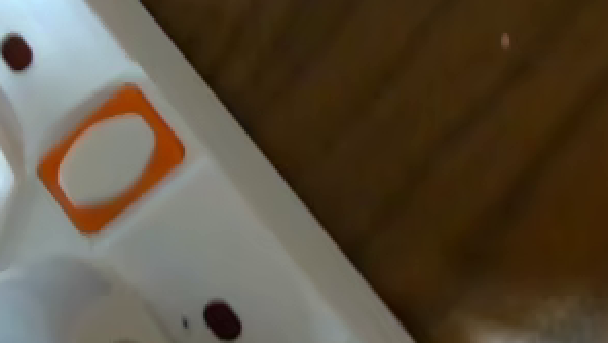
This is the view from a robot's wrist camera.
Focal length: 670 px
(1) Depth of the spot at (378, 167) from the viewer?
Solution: About 11.7cm from the camera.
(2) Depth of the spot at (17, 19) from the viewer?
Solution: About 11.1cm from the camera.
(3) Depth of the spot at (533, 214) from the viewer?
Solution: About 10.9cm from the camera.
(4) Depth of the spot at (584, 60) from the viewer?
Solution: About 10.4cm from the camera.
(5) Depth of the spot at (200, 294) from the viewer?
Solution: About 10.4cm from the camera.
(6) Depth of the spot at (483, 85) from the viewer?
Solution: About 10.9cm from the camera.
